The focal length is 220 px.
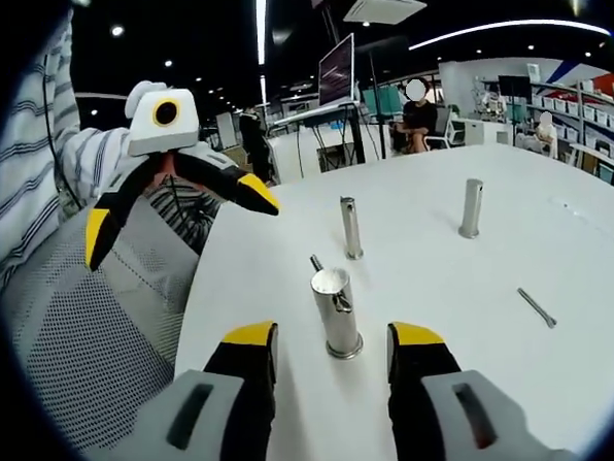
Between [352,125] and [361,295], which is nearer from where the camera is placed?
[361,295]

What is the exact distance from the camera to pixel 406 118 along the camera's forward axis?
1.770 meters

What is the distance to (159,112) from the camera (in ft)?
0.484

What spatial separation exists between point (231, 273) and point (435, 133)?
7.515ft

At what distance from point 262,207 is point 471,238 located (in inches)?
8.96

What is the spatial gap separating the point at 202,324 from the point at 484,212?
37.3 cm

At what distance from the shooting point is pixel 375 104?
5.229ft

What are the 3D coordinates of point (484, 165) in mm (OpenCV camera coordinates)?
(459, -170, 408)

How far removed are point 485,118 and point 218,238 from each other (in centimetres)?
485.1

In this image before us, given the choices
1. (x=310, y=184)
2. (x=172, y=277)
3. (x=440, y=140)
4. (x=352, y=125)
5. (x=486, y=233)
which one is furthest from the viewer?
(x=440, y=140)

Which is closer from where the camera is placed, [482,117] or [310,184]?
[310,184]

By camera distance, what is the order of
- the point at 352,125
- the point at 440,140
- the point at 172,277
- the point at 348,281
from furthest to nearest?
the point at 440,140
the point at 352,125
the point at 172,277
the point at 348,281

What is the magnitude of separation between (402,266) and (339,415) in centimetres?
14.5

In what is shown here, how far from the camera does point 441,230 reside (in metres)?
0.226

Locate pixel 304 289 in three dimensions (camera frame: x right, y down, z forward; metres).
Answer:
(-0.003, 0.055, 0.198)

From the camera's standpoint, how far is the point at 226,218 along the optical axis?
0.421m

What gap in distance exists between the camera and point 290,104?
4.595m

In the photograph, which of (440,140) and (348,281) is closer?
(348,281)

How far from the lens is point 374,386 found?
103mm

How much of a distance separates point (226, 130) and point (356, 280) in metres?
5.371

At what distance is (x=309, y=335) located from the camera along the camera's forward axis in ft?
0.494

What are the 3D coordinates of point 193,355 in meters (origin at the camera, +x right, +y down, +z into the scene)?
(-0.099, 0.106, 0.146)

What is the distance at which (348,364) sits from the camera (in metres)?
0.122
